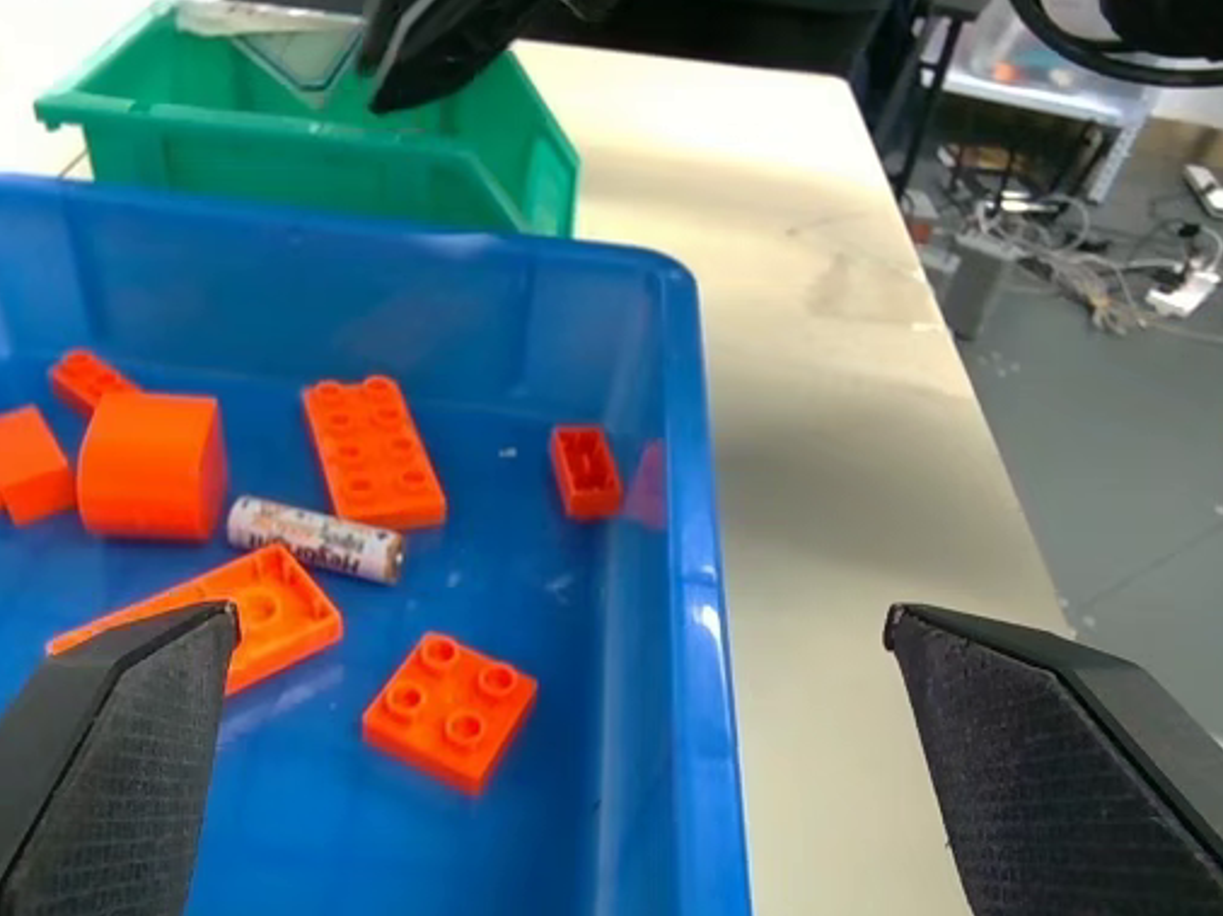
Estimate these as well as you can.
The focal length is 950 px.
- A puck slides from the battery at pixel <329, 542> horizontally toward the left border of the image. Will it go over the image's central vertical line?
A) no
B) yes
- A) no
- Is there more horizontal room between the rounded block at pixel <153, 450> and the right edge of the photo than between it and the left edge?
A) no
B) yes
- B) yes
- Does moving the battery at pixel <329, 542> to the image centre require increasing its x-coordinate?
A) yes
B) no
- A) yes
